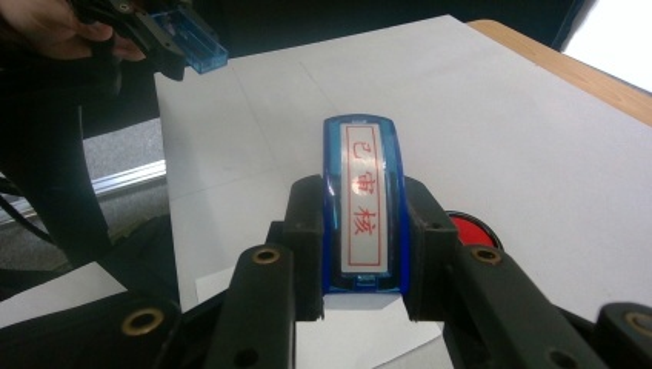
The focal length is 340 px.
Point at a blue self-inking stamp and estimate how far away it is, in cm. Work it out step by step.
Position in the image: (365, 206)
Opposite edges: (325, 202), (405, 202)
Size in the image = 405 − 325 = 80 px
Actual size ≈ 2.1 cm
Depth = focal length × actual size ÷ size in the image = 340 × 2.1 ÷ 80 = 8.9 cm
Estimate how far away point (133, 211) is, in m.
1.195
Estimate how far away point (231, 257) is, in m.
0.268
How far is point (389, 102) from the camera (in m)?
0.408
